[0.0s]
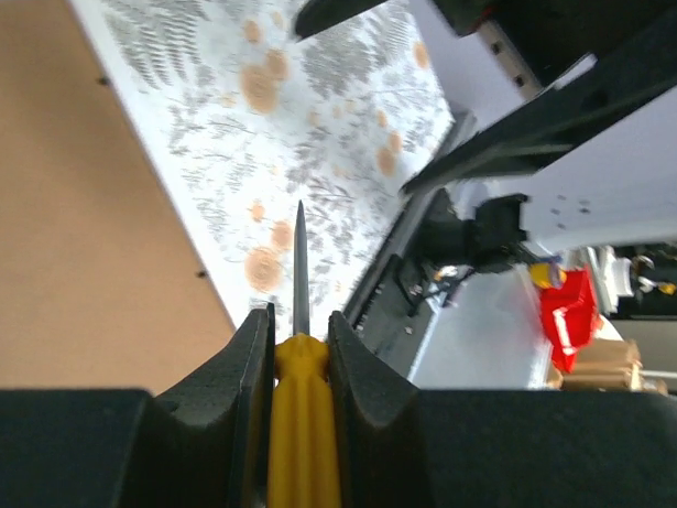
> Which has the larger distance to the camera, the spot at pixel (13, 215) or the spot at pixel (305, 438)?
The spot at pixel (13, 215) sits farther back.
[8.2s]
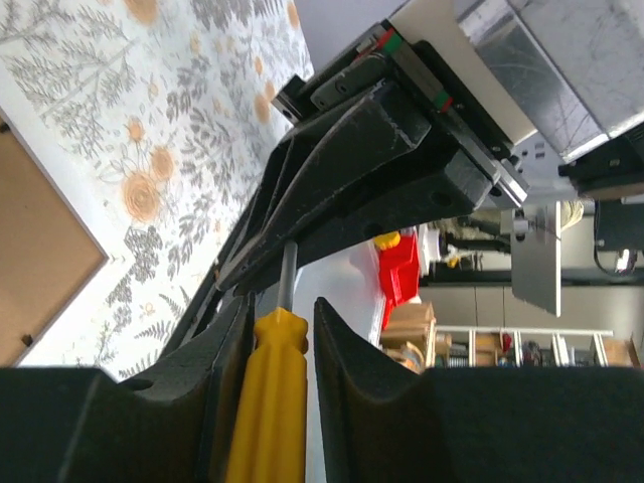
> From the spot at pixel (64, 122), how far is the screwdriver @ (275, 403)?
That's roughly 27.2cm.
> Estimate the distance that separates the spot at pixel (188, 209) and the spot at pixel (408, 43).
About 30.7cm.
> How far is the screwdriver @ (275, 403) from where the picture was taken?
Estimated at 9.9cm.
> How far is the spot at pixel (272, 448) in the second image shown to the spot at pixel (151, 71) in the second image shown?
About 36.2cm apart.
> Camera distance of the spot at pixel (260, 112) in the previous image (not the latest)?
44.8cm from the camera.
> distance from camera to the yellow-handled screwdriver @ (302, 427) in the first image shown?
Roughly 9.3cm.
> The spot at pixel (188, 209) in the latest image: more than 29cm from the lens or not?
Yes
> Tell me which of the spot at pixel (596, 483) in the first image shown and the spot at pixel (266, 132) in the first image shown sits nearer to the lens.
I'd say the spot at pixel (596, 483) in the first image shown.
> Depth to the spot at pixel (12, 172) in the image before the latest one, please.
The depth is 25.8cm.
